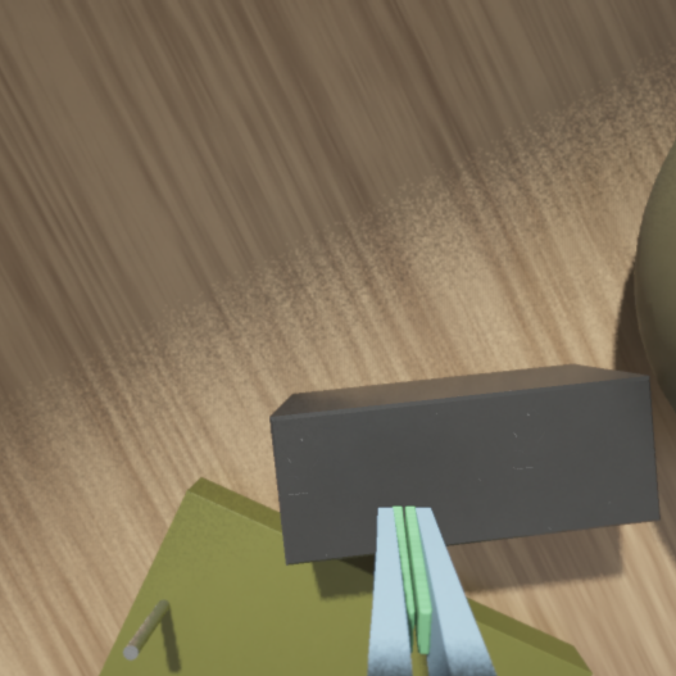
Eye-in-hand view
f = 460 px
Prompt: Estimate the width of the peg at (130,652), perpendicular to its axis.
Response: 5 millimetres.

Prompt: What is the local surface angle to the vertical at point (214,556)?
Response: 90°.

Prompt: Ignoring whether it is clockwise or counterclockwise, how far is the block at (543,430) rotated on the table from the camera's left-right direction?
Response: 6°.

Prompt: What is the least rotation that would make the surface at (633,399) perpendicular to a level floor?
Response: 90°.

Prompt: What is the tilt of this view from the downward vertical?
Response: 3°.

